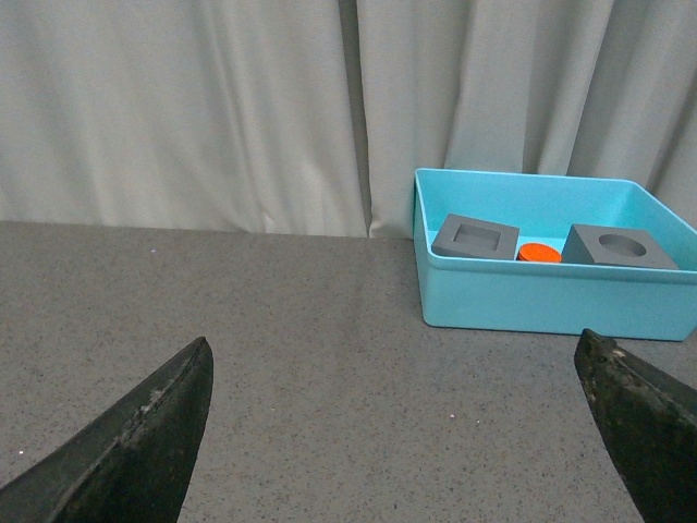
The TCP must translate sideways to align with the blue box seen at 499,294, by 0.15 m right.
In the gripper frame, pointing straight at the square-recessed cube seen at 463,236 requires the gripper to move down.
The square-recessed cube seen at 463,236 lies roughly 0.45 m from the fingertips.
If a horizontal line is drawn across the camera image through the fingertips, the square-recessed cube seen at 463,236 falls above it.
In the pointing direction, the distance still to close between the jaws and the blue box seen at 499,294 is 0.31 m.
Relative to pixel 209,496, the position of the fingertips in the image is higher.
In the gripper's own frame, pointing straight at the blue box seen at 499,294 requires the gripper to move down.
